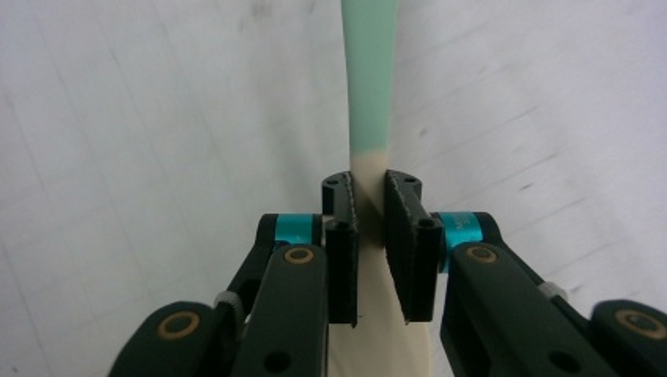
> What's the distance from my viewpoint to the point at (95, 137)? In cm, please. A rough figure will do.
14
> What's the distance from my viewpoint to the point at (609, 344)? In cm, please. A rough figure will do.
5
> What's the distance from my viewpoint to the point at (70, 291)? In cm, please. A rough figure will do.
13
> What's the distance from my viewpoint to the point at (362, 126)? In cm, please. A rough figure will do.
10
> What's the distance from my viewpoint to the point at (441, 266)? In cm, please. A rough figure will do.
7
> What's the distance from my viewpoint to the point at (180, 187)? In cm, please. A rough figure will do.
13
